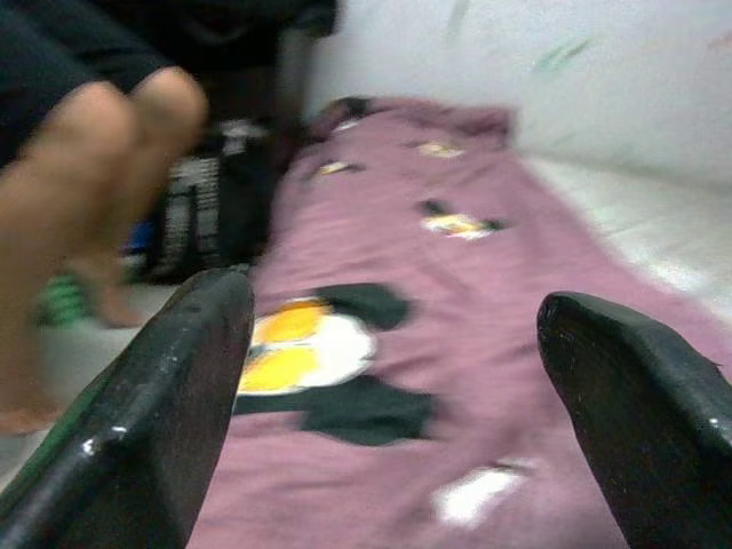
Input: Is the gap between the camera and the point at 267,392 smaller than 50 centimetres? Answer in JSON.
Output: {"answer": true}
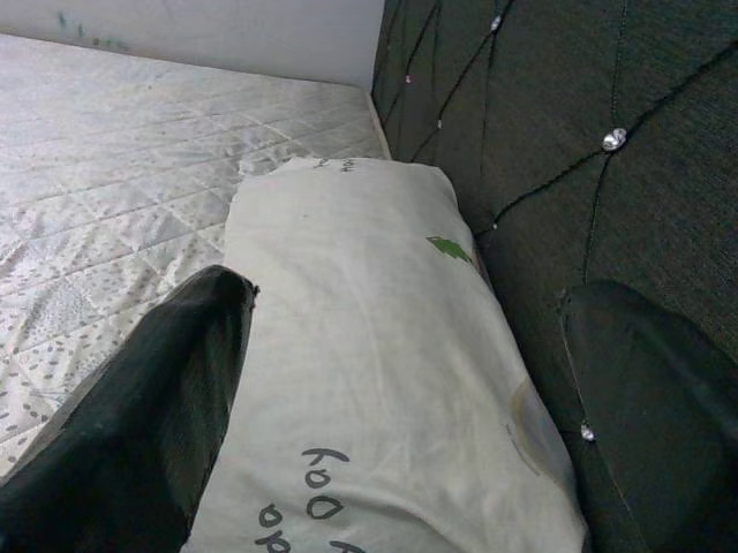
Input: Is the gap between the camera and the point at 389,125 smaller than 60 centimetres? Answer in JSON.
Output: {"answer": false}
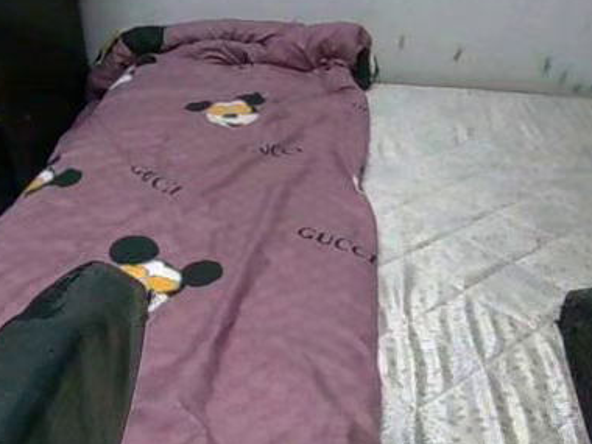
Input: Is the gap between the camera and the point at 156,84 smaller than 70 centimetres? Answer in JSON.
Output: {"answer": false}
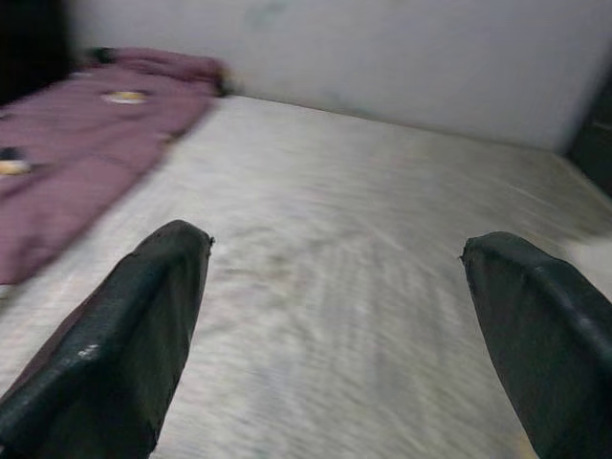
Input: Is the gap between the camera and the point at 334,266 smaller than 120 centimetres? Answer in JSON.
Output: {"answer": true}
